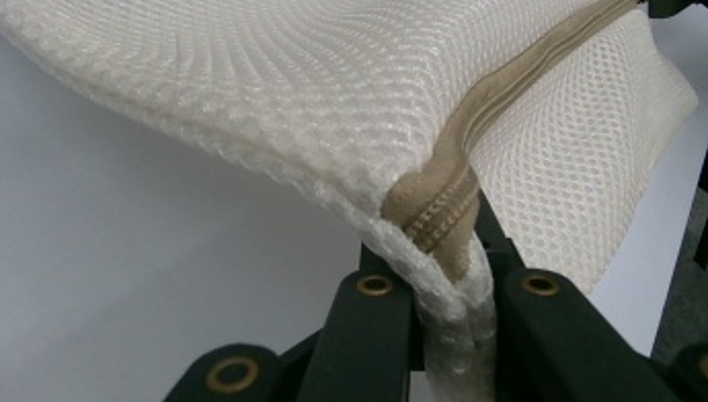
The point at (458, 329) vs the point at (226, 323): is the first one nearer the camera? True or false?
true
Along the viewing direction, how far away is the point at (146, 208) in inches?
5.2
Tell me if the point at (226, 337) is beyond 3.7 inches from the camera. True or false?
true
